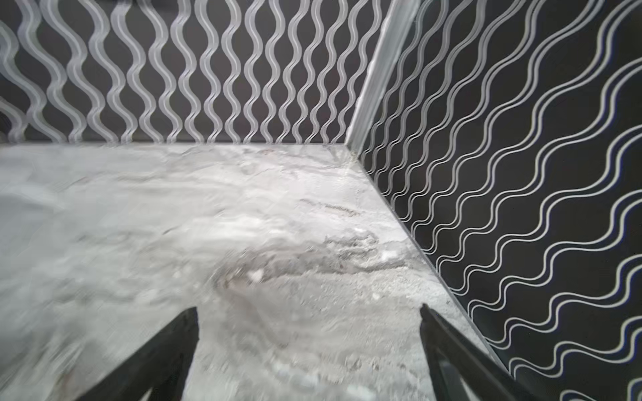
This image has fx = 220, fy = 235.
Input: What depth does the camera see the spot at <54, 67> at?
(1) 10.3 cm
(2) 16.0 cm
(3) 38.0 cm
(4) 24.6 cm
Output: (3) 38.0 cm
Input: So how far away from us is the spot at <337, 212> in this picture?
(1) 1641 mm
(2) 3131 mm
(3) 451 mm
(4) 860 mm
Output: (3) 451 mm
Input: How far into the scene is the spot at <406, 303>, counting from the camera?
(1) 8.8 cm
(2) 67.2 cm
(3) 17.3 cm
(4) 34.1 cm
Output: (4) 34.1 cm
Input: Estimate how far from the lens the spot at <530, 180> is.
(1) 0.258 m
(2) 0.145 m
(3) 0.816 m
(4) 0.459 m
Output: (1) 0.258 m
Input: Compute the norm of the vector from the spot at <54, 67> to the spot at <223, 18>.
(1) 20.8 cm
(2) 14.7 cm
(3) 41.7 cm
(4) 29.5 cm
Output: (4) 29.5 cm
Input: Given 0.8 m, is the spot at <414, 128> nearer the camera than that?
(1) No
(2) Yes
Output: (2) Yes
